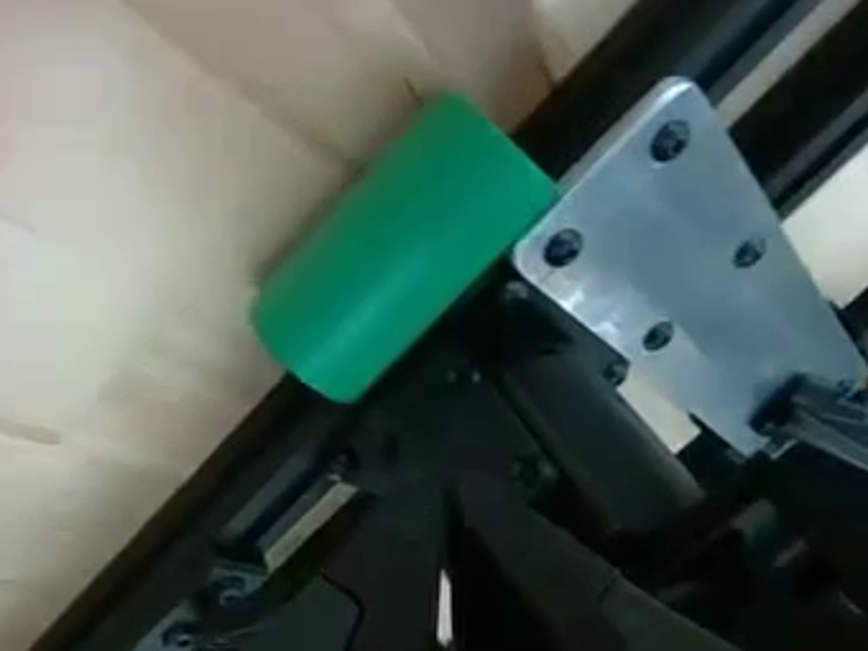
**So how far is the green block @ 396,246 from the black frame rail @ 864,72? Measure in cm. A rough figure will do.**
13 cm

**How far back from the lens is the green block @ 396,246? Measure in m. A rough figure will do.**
0.16 m

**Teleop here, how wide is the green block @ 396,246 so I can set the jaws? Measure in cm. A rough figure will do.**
3 cm

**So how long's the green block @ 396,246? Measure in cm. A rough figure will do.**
6 cm

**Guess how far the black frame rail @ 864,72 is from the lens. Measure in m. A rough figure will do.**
0.20 m

